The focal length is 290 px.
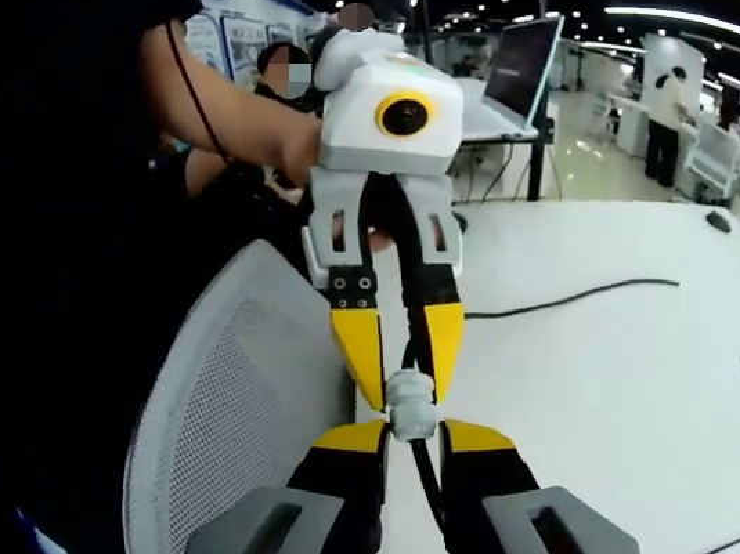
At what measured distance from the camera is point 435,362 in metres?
0.126

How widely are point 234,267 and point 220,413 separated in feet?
0.434

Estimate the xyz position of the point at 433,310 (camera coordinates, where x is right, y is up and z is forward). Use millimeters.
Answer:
(30, -16, 135)

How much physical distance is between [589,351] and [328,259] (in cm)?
31.7

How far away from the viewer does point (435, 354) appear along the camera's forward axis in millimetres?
127

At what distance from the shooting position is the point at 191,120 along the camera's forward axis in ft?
0.730

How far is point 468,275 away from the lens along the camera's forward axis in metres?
0.396

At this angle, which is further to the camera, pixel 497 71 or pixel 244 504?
pixel 497 71

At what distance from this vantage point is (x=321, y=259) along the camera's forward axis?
13.8 cm

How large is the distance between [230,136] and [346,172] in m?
0.159

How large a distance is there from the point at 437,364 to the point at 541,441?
0.640 feet

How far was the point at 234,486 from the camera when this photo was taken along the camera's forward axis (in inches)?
7.02

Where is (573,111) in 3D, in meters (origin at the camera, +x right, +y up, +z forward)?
(3.262, 2.804, 3.389)

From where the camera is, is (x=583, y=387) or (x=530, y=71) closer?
(x=583, y=387)

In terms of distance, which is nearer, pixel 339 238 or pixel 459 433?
pixel 459 433

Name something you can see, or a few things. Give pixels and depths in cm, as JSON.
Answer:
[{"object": "gland", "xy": [411, 408], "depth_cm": 11.1}]

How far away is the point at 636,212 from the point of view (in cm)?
43.6

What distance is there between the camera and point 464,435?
0.088 meters
